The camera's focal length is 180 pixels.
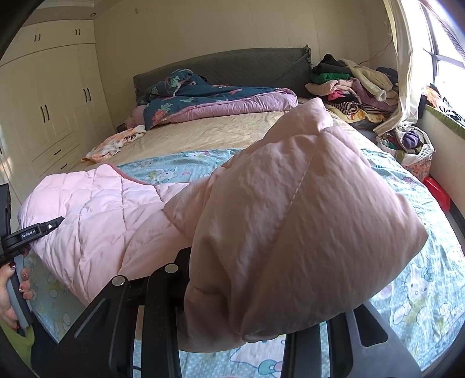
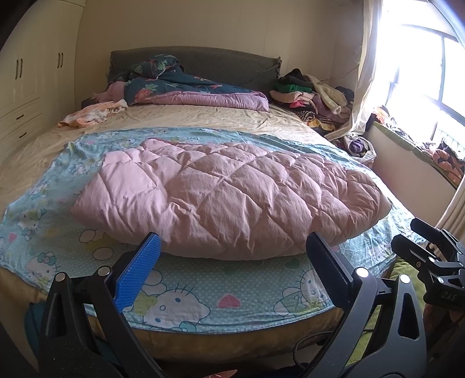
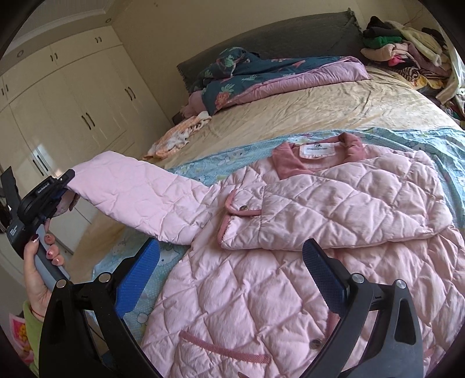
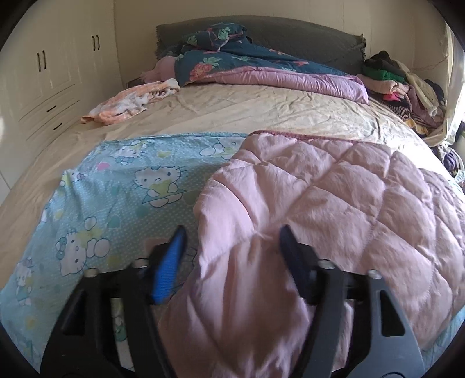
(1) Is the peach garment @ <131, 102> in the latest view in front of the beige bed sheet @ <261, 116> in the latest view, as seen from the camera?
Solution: No
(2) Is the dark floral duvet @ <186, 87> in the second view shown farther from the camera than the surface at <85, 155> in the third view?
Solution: No
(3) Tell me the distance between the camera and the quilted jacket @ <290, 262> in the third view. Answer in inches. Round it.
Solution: 9 inches
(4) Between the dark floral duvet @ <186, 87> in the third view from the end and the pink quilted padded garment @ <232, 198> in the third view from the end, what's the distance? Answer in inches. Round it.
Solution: 53 inches
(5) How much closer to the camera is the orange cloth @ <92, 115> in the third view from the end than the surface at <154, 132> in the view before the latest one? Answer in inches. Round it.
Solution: 63 inches
